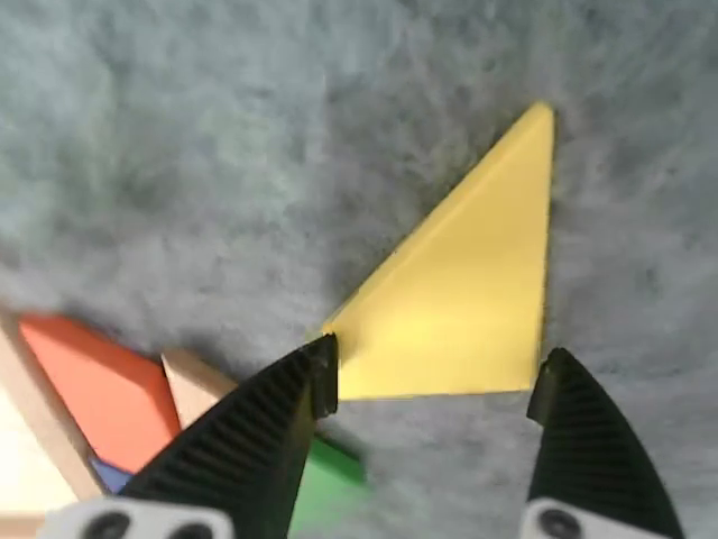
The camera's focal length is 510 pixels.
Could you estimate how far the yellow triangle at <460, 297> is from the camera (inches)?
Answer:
4.3 inches.
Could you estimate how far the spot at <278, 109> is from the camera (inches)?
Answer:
3.8 inches.
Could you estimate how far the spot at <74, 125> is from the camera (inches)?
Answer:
4.0 inches.
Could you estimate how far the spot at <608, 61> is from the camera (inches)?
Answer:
3.6 inches.
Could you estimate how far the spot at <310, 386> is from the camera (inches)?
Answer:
4.3 inches.
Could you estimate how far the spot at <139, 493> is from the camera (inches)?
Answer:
3.1 inches.
